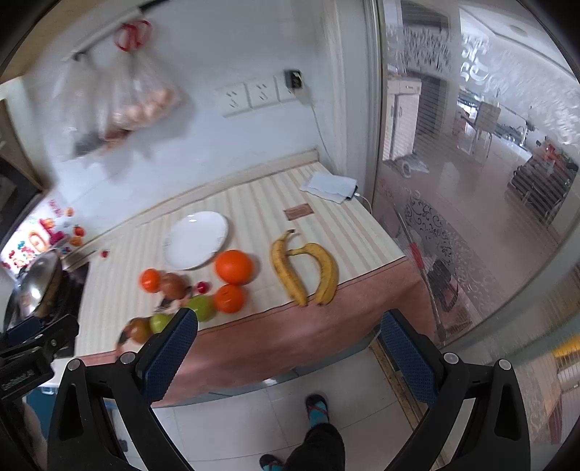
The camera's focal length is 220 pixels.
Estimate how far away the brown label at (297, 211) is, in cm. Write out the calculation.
Real size: about 7.4 cm
Edges: (286, 215), (311, 207)
Size in pixels = sqrt((311 - 286)^2 + (215 - 207)^2) = 26 px
Depth = focal length * real size / size in pixels = 220 * 7.4 / 26 = 62.6 cm
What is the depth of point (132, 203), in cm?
65.2
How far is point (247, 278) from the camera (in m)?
0.47
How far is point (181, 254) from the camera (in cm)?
57.6
